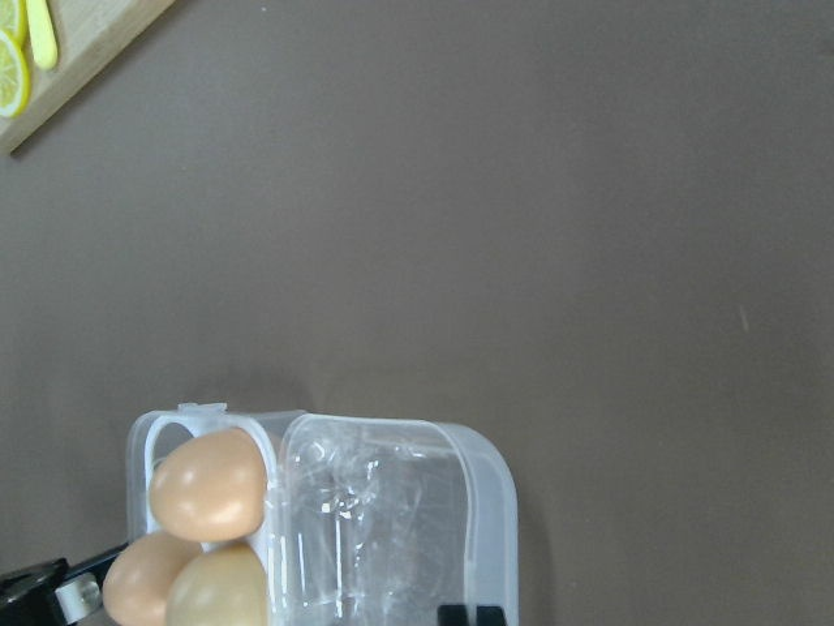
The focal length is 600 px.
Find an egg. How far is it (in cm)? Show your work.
Pixel: (206, 489)
Edge pixels: (149, 502), (265, 476)
Span in pixels = sqrt((265 - 149)^2 + (502 - 476)^2) = 119 px
Real span ≈ 4.5 cm
Depth = focal length * real span / span in pixels = 600 * 4.5 / 119 = 22.7 cm
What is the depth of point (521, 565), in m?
0.206
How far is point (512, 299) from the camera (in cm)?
21.1
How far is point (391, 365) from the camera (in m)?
0.243
